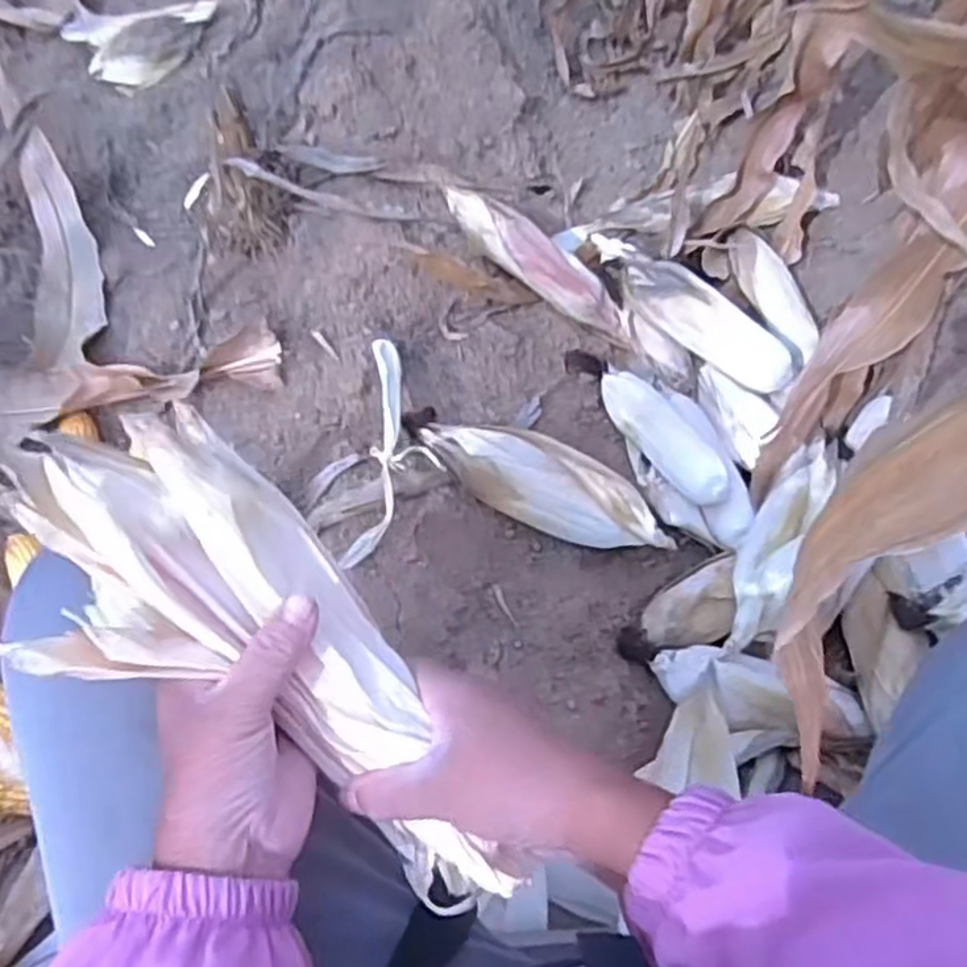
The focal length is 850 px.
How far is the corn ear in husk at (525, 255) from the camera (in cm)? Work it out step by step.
Edge pixels: (443, 185), (631, 337)
Actual span ≈ 31.7 cm
Span in pixels = √((631 - 443)² + (337 - 185)²) = 242 px
Distance from the camera = focal length × actual span / span in pixels = 850 × 31.7 / 242 = 111.3 cm
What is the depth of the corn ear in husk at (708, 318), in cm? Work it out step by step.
Edge pixels: (623, 262), (790, 383)
Actual span ≈ 25.8 cm
Span in pixels = √((790 - 623)² + (383 - 262)²) = 206 px
Distance from the camera = focal length × actual span / span in pixels = 850 × 25.8 / 206 = 106.5 cm
